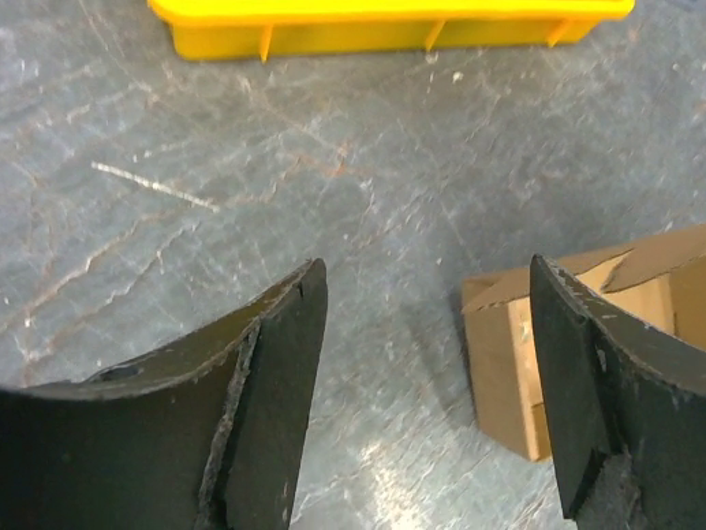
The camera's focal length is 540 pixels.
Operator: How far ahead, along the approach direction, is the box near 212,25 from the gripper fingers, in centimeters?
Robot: 18.3 cm
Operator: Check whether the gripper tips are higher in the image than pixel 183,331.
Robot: Yes
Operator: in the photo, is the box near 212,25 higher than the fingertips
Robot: Yes
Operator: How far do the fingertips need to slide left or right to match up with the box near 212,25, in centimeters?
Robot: Left 11.9 cm
